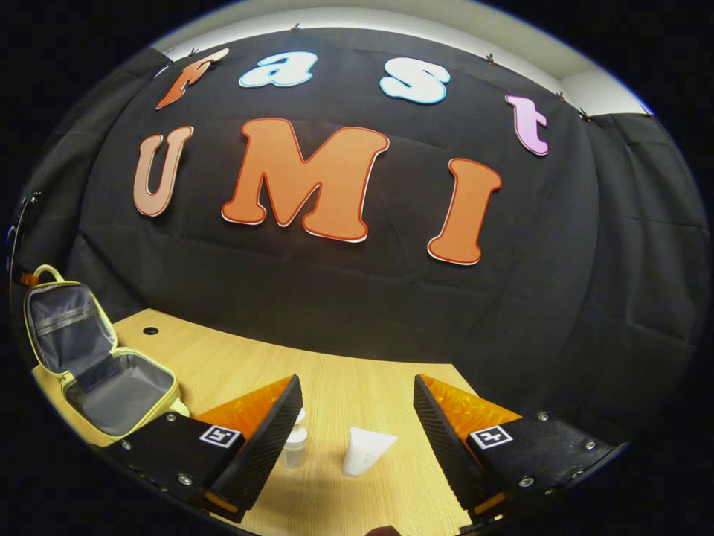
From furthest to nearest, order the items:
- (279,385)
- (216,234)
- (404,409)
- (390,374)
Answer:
(390,374) → (216,234) → (404,409) → (279,385)

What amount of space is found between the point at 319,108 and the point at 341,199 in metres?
0.287

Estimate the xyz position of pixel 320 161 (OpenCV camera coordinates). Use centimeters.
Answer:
(-8.2, -27.7, 49.6)

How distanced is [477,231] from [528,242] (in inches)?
7.44

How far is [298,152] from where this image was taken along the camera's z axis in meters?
0.489

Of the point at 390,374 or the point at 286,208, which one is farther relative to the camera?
the point at 390,374

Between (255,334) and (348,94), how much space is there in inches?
31.36

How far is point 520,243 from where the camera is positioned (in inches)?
22.00

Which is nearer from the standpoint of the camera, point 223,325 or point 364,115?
point 364,115

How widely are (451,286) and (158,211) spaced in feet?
2.868

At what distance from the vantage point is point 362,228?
541mm

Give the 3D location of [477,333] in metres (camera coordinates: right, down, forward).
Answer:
(0.365, 0.224, 0.634)

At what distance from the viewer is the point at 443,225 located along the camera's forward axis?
1.788 ft

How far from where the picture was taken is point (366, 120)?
0.475 meters

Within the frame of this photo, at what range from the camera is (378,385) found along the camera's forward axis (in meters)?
0.544

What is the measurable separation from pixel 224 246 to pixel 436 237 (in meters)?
0.539

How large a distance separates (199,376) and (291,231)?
1.503 ft

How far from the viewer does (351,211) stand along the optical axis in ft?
1.737

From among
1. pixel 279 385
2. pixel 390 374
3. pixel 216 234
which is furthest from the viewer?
pixel 390 374

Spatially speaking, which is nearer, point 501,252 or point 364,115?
point 364,115

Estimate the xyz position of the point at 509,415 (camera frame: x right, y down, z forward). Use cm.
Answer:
(7.2, 7.8, 7.4)

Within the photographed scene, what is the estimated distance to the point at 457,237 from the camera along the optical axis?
55.3 centimetres

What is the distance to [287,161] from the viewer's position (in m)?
0.494
